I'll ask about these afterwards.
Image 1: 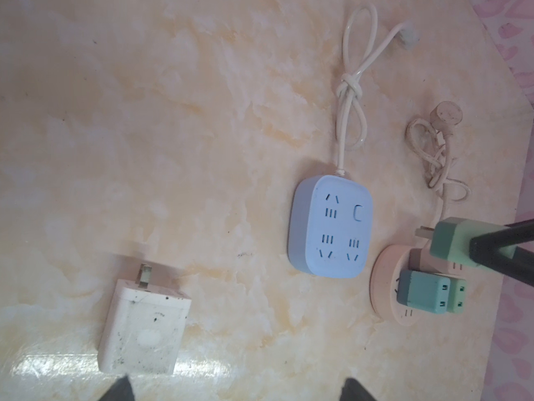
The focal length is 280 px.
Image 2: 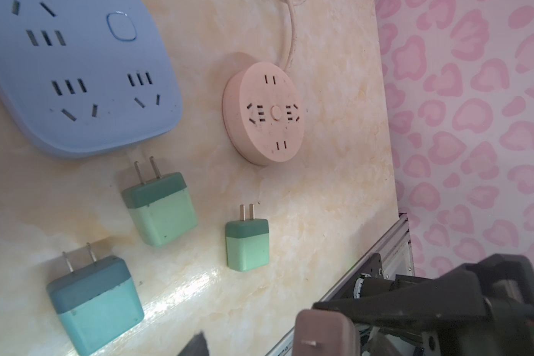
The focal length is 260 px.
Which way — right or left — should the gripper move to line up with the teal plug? left
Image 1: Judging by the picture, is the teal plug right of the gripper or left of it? right
